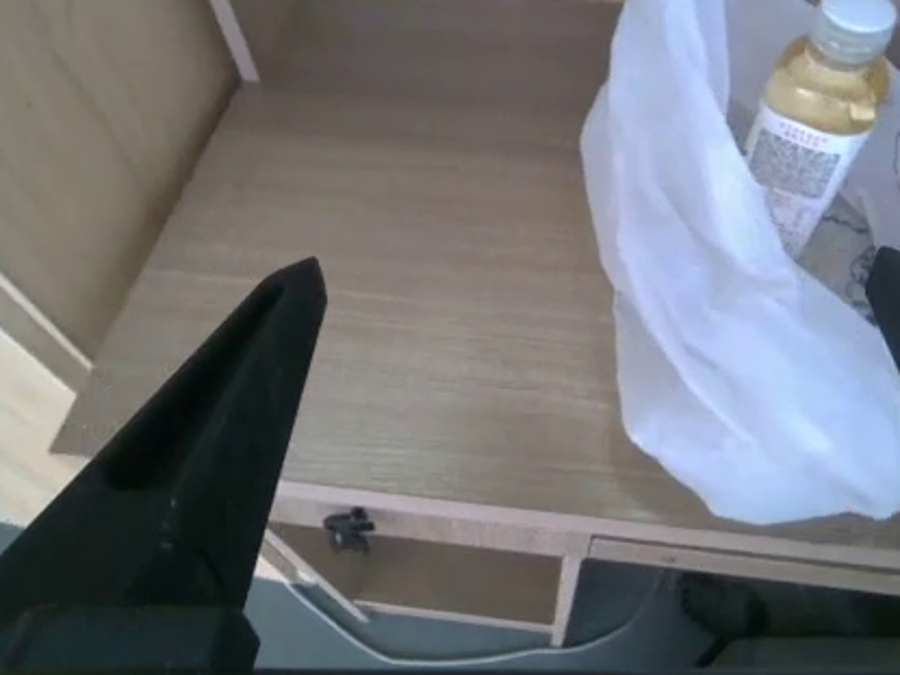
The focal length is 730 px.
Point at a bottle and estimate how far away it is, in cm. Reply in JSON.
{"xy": [827, 85], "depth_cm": 37.5}
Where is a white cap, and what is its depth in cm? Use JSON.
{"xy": [853, 33], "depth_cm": 35.1}
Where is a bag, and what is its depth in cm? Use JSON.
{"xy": [766, 402], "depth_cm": 35.7}
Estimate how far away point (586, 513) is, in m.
0.392
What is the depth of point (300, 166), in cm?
53.4
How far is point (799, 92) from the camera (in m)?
0.383
